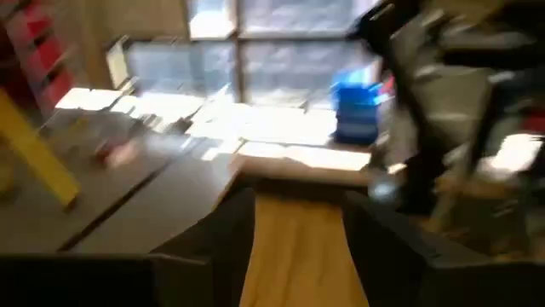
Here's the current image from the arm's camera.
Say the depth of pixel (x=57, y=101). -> ~9.4 feet
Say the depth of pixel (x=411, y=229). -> ~0.2 feet
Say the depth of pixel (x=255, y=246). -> ~1.5 feet
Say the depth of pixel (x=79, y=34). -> ~9.7 feet
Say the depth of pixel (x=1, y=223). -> ~4.8 feet
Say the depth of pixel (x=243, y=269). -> ~0.3 feet
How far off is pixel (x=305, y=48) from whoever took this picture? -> ~8.9 feet
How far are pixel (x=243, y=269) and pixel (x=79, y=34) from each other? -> ~12.5 feet
